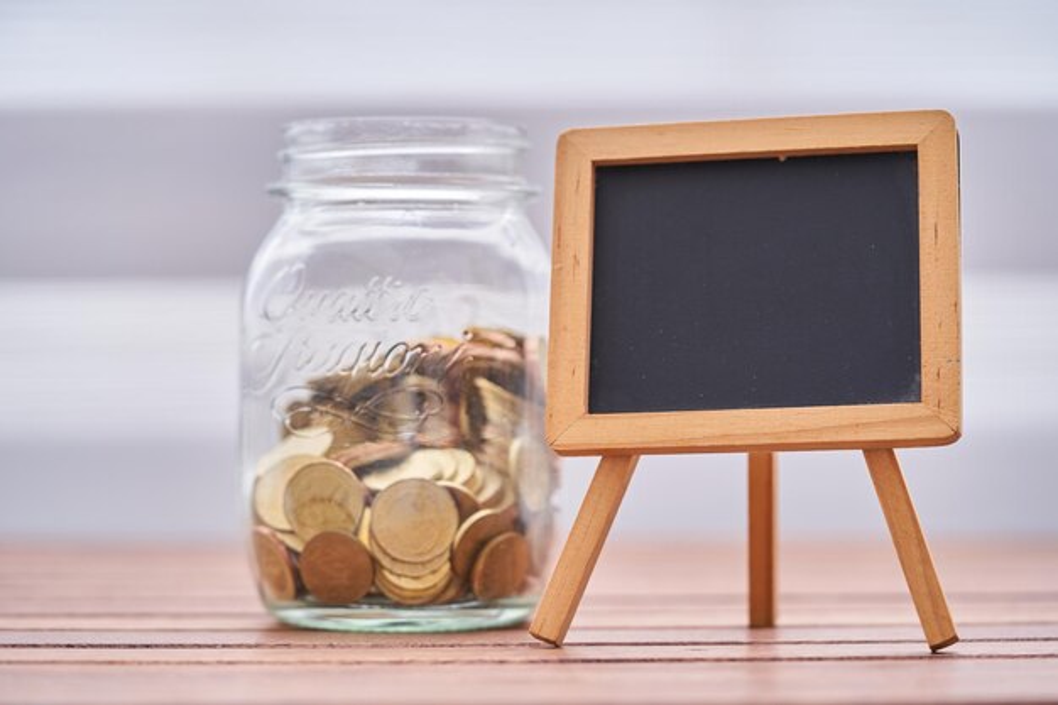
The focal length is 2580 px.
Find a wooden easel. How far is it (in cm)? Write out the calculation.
Position in the image: (737, 420)
Edges: (747, 120), (752, 623)
Size in pixels = sqrt((752 - 747)^2 + (623 - 120)^2) = 503 px
Actual size ≈ 13.3 cm
Depth = focal length * actual size / size in pixels = 2580 * 13.3 / 503 = 68.2 cm
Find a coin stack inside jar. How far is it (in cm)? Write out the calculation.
Position in the image: (411, 480)
Edges: (259, 565), (539, 409)
Size in pixels = sqrt((539 - 259)^2 + (565 - 409)^2) = 321 px
Actual size ≈ 8.9 cm
Depth = focal length * actual size / size in pixels = 2580 * 8.9 / 321 = 71.5 cm
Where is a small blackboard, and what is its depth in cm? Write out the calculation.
Position in the image: (752, 315)
Edges: (545, 639), (884, 117)
Size in pixels = sqrt((884 - 545)^2 + (639 - 117)^2) = 622 px
Actual size ≈ 16.6 cm
Depth = focal length * actual size / size in pixels = 2580 * 16.6 / 622 = 68.9 cm
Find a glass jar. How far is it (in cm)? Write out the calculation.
Position in the image: (399, 382)
Edges: (394, 626), (399, 119)
Size in pixels = sqrt((399 - 394)^2 + (626 - 119)^2) = 507 px
Actual size ≈ 14.4 cm
Depth = focal length * actual size / size in pixels = 2580 * 14.4 / 507 = 73.3 cm
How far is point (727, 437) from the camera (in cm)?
67.1
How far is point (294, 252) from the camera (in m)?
0.75
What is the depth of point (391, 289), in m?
0.73
